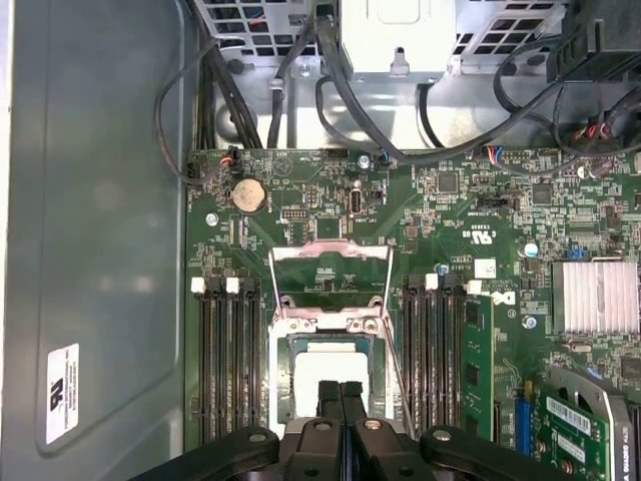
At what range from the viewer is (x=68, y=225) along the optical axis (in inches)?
5.31

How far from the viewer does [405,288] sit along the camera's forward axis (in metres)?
0.242

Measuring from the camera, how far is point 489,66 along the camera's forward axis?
0.865ft

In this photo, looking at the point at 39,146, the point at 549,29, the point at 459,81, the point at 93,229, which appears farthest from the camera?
the point at 459,81

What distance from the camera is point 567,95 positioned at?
9.78 inches

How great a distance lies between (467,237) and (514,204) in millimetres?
35

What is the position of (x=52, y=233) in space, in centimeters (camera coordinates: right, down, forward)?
(-8.5, -0.4, 12.6)

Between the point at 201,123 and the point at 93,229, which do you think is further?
the point at 201,123

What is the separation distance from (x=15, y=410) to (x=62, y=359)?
0.074 ft

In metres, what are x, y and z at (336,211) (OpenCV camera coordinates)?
(0.011, -0.020, 0.246)

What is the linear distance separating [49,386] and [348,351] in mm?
151

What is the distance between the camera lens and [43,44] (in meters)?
0.118

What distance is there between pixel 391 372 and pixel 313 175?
12.9 cm

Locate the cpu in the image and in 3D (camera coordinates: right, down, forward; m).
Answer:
(311,365), at (-0.004, 0.071, 0.235)

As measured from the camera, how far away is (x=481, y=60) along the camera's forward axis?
26.0 centimetres

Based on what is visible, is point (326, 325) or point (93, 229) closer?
point (93, 229)

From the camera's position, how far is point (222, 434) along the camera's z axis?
0.240m

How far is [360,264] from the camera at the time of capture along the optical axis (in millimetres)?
244
